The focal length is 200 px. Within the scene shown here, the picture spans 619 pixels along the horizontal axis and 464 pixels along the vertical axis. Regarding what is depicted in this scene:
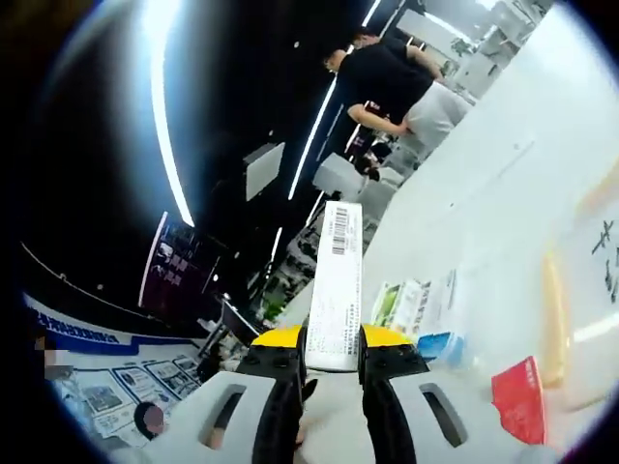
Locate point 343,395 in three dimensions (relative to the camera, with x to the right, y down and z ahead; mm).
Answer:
(24, 316, 311)

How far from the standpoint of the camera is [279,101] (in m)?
2.496

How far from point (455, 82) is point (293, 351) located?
4.831ft

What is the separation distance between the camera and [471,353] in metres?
0.149

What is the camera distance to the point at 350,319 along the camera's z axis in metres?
0.111

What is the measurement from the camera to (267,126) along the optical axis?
8.770 feet

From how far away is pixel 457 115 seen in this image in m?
0.866

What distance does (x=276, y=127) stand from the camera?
9.365 ft

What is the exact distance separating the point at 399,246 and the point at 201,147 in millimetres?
2418

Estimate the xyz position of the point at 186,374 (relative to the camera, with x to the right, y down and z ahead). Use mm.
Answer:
(-2106, 2022, 1870)

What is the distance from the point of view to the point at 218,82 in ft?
4.893

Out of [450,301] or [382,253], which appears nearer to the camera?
[450,301]

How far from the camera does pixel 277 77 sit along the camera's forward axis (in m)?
2.136

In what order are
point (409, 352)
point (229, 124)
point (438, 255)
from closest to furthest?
point (409, 352), point (438, 255), point (229, 124)

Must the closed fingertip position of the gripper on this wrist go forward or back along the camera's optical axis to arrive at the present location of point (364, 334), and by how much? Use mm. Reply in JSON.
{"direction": "back", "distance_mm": 28}

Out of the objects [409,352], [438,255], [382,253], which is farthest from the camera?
[382,253]

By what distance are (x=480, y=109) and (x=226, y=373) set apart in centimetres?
87.9

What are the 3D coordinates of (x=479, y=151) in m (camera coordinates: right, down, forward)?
(0.378, -0.215, 0.390)

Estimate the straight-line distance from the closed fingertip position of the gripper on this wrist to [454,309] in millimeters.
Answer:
184

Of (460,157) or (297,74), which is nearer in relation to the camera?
(460,157)

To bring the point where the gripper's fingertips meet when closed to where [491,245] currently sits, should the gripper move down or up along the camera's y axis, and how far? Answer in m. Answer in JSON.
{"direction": "up", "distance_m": 0.042}

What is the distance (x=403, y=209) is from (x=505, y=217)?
2.410 ft

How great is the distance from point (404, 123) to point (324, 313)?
1290mm

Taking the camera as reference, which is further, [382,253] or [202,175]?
[202,175]

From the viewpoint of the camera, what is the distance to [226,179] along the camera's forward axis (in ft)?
8.634

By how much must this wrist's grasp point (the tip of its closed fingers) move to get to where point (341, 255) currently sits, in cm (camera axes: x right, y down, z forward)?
(-0.4, -4.1, 1.2)

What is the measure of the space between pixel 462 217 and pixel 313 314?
1.187 feet
